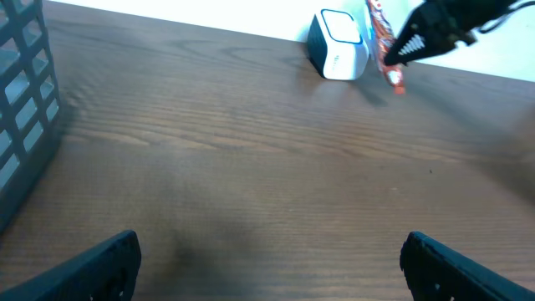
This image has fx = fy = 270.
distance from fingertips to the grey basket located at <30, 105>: 0.218 metres
